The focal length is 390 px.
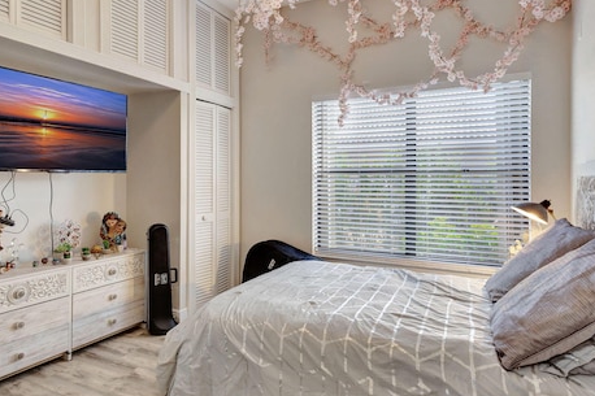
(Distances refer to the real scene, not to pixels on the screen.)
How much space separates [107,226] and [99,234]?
0.66 ft

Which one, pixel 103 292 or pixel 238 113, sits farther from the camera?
pixel 238 113

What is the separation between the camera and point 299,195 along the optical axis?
3831mm

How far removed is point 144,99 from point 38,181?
112cm

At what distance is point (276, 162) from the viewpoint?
12.9ft

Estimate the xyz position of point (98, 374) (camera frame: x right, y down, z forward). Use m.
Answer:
(-1.31, 1.15, 2.56)

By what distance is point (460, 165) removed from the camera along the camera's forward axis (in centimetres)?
323

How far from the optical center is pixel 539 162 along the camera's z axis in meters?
2.97

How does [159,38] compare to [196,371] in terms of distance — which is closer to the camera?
[196,371]

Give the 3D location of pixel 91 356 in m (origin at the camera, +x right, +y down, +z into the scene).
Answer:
(-1.49, 1.14, 2.82)

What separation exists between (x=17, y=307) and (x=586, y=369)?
9.64 ft

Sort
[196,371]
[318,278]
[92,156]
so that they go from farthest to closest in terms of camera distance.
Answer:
[92,156]
[318,278]
[196,371]

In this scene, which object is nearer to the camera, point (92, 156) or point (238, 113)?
point (92, 156)

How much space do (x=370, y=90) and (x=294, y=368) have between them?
2525mm

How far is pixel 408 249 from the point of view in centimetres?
343

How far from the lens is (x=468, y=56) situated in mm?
3111

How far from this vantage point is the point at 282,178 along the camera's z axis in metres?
3.91

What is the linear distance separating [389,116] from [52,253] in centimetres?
299

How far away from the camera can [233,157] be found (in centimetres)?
404

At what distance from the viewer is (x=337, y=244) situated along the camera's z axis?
374 cm

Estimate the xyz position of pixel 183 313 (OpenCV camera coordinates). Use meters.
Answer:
(-1.01, 1.03, 3.48)

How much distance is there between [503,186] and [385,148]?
0.99 meters

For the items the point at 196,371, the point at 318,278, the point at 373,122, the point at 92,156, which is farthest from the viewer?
the point at 373,122
